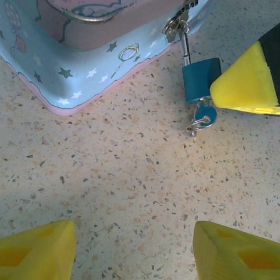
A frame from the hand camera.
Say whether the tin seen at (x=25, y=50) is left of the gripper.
yes
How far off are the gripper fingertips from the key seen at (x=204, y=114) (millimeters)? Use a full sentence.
From the fingertips, the distance to the key seen at (x=204, y=114) comes to 96mm.
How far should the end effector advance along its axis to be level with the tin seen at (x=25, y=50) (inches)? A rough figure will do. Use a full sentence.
The axial distance from the jaws to the tin seen at (x=25, y=50) is 2in.
